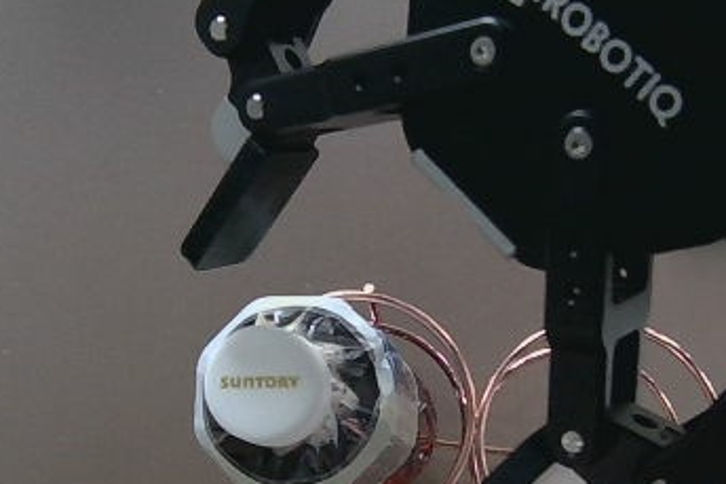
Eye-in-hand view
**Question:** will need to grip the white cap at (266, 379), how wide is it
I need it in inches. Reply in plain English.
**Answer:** 1.3 inches, roughly.

